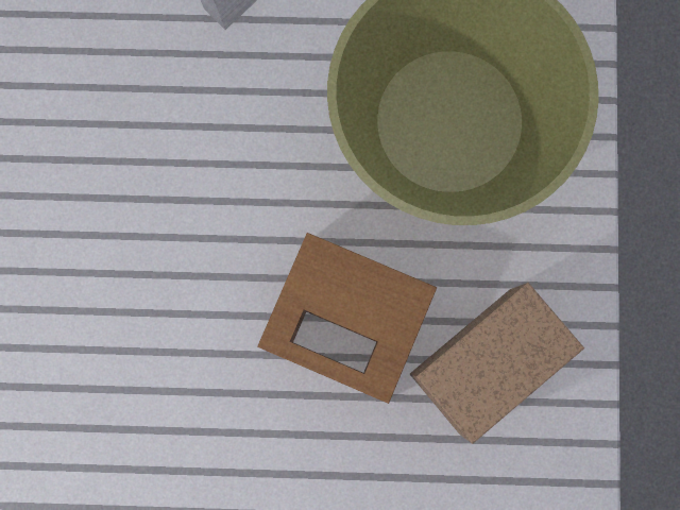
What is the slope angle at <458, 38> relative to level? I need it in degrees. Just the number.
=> 66
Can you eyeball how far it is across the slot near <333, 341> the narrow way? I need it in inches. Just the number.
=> 0.8
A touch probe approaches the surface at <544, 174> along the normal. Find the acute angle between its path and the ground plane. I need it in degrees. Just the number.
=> 20
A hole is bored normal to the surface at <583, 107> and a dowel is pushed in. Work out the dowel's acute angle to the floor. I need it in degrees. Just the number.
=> 19
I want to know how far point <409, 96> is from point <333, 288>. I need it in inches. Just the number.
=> 5.1
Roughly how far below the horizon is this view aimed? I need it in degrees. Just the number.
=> 84
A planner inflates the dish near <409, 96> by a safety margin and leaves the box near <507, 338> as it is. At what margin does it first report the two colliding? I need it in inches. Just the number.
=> 1.4
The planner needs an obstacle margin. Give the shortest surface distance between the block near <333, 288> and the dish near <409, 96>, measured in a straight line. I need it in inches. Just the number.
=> 1.4
